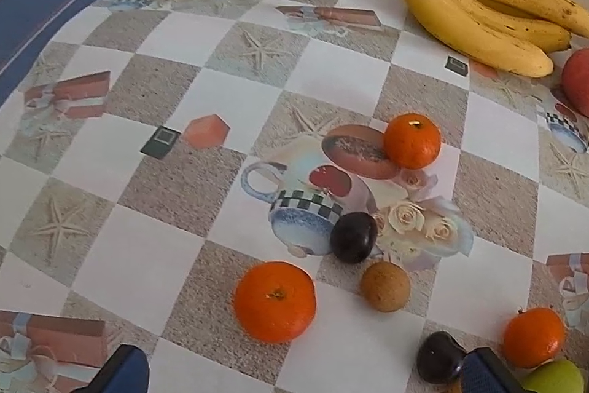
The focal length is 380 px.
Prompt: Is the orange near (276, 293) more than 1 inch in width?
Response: Yep.

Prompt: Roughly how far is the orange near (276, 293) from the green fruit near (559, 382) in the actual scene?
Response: I'd say 6.0 inches.

